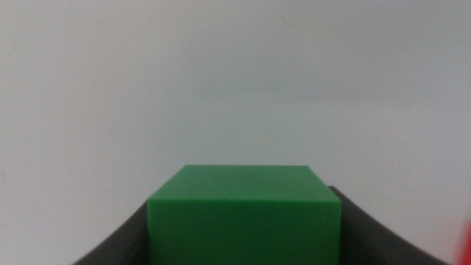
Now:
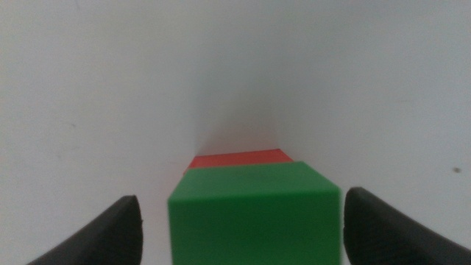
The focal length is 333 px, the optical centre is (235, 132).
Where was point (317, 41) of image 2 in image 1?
out of view
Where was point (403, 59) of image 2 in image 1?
out of view
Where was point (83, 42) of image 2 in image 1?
[444, 122]
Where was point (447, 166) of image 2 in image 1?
out of view
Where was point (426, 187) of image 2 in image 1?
out of view
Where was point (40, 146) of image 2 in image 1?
[385, 194]
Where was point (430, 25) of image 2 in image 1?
out of view
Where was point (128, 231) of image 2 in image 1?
on the gripper
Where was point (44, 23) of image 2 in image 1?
[420, 102]
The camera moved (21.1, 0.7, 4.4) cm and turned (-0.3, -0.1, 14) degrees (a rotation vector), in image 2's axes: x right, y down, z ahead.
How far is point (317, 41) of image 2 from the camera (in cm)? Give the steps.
Same point in image 1: out of view, so can't triangulate
Depth by eye ≈ 18.5 cm
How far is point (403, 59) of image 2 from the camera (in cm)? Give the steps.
Same point in image 1: out of view, so can't triangulate
Depth by eye ≈ 18.7 cm
